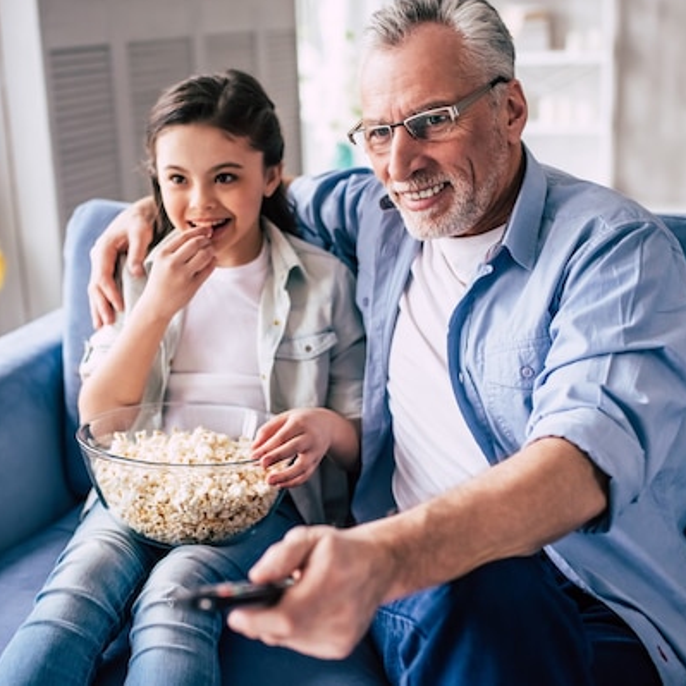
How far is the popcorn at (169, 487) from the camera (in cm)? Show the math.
Opposite edges: (102, 499), (278, 490)
True span ≈ 23.3 cm
Span in the image = √((278 − 102)² + (499 − 490)²) = 176 px
Focal length ≈ 1020 px
Depth = focal length × true span ÷ span in the image = 1020 × 23.3 ÷ 176 = 135.0 cm
